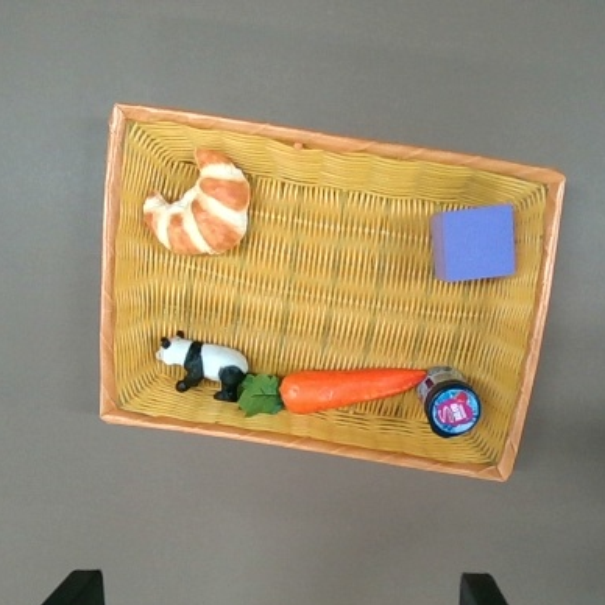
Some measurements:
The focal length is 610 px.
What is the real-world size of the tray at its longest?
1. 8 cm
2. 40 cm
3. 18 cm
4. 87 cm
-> 2
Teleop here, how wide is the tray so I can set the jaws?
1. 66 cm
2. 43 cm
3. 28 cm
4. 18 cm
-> 3
